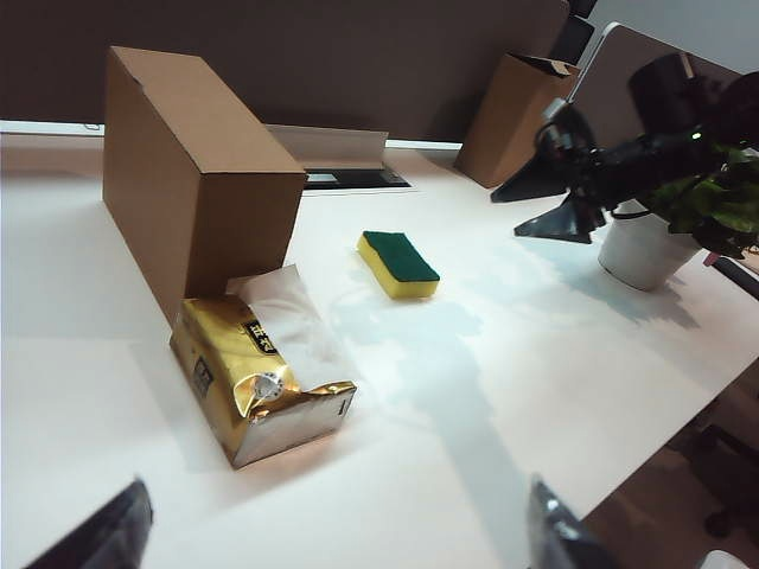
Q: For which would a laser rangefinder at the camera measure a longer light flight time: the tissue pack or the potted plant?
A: The potted plant.
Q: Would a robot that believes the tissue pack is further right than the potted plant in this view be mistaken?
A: Yes.
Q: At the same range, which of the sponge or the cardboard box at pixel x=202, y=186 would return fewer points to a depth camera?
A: The sponge.
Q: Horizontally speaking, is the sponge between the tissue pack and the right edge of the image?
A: Yes.
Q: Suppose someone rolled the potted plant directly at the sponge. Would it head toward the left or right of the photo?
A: Left.
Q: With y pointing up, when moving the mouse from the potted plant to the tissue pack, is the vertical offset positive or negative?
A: Negative.
